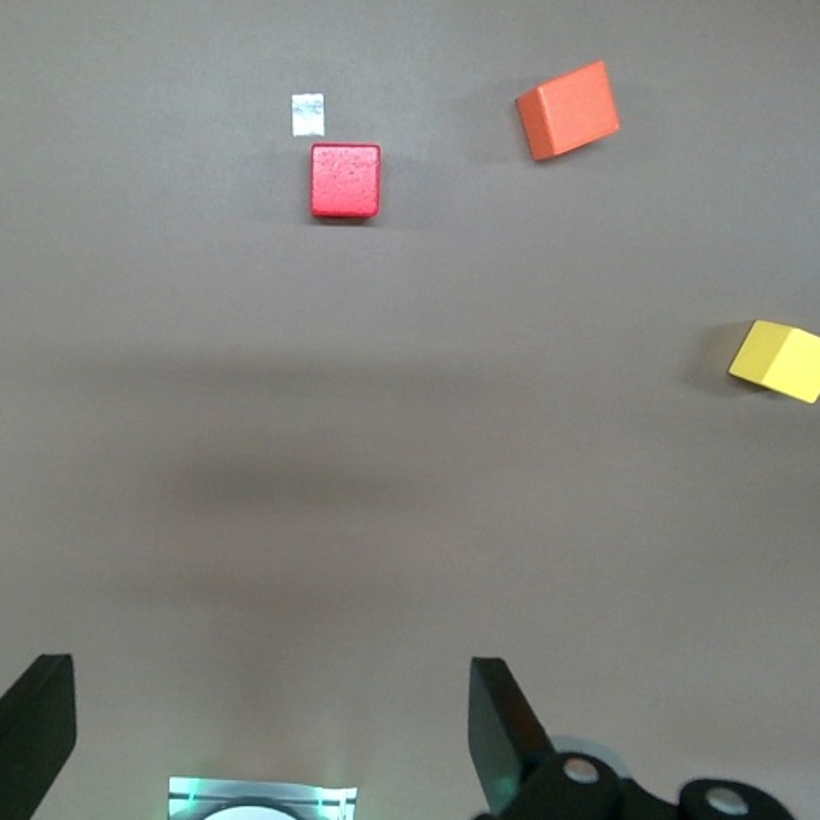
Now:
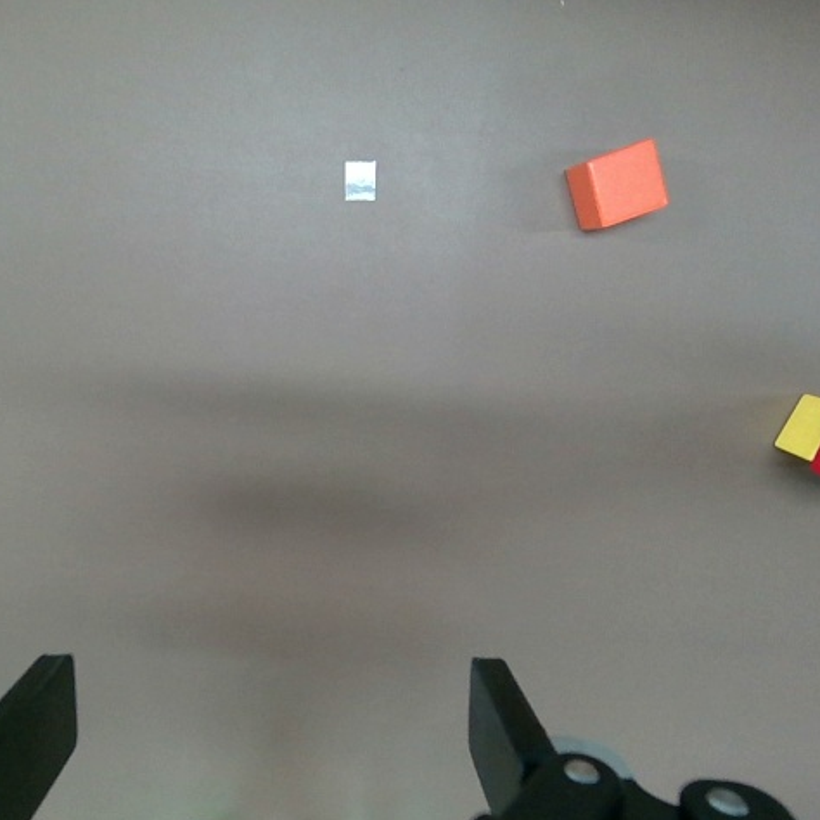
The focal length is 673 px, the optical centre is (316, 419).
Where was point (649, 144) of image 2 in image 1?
[599, 66]
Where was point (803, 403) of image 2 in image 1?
[755, 330]
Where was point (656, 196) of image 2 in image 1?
[607, 121]
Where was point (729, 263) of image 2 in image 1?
[682, 190]
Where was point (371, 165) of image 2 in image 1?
[318, 98]
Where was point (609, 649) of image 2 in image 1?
[575, 582]
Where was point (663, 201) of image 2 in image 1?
[614, 126]
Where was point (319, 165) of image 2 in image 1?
[264, 99]
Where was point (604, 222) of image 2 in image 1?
[556, 150]
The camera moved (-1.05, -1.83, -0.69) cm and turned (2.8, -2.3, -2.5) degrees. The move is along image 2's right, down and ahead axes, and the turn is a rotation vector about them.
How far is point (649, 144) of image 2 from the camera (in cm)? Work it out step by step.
Match in image 1: (599, 66)
Lens distortion: small
Corrected for the turn = (599, 66) rotated by (-2.8, 2.3, 2.5) degrees = (639, 114)
Parallax in y = 114 − 144 = -30 px
Pixels from centre = 114 − 419 = -305 px
Depth = (focal length × move down − pixels from centre × move ahead) ÷ parallax = (673 × (-1.83) − (-305) × (-0.69)) ÷ (-30) = (-1231.59 − 210.45) ÷ (-30) = -1442.04 ÷ (-30) = 48.1 cm
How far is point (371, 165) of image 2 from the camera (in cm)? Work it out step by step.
Match in image 1: (318, 98)
Lens distortion: small
Corrected for the turn = (318, 98) rotated by (-2.8, 2.3, 2.5) degrees = (358, 138)
Parallax in y = 138 − 165 = -27 px
Pixels from centre = 138 − 419 = -281 px
Depth = (focal length × move down − pixels from centre × move ahead) ÷ parallax = (673 × (-1.83) − (-281) × (-0.69)) ÷ (-27) = (-1231.59 − 193.89) ÷ (-27) = -1425.48 ÷ (-27) = 52.8 cm
